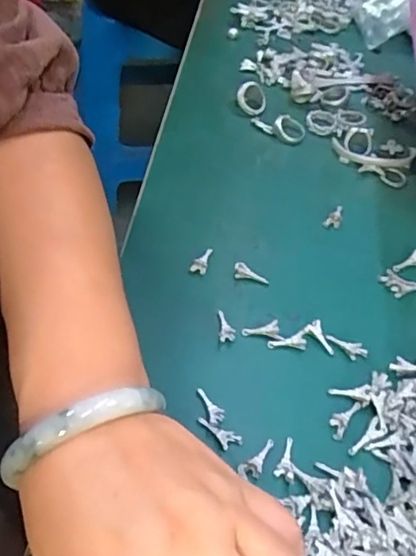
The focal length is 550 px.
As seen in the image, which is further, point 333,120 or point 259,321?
point 333,120

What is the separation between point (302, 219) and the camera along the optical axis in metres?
0.372

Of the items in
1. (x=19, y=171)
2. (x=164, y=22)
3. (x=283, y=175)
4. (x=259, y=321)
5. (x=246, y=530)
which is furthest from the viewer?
(x=164, y=22)

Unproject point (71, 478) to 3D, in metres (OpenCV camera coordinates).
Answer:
(-0.047, 0.069, 0.189)

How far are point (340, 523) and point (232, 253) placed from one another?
166 mm

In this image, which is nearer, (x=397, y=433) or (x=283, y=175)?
(x=397, y=433)

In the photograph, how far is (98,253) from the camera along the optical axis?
0.252 metres

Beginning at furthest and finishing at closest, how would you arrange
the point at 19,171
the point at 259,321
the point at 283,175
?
the point at 283,175, the point at 259,321, the point at 19,171

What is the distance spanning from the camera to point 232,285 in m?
0.335

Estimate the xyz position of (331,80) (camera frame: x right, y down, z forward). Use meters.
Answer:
(0.107, -0.171, 0.471)

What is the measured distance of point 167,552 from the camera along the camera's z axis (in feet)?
0.567

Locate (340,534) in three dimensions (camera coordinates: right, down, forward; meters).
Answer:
(0.058, 0.112, 0.244)

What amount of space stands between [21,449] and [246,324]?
152 mm

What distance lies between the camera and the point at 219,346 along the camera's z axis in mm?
310

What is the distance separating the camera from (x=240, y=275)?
1.098 feet

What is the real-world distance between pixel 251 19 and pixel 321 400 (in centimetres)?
38.5

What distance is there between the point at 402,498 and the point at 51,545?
158mm

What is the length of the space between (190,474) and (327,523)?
9.0 centimetres

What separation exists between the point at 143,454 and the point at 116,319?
62 mm

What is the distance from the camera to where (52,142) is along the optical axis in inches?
10.94

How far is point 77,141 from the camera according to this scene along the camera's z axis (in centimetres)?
29.2

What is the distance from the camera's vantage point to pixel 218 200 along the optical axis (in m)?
0.379

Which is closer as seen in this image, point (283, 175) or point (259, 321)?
point (259, 321)
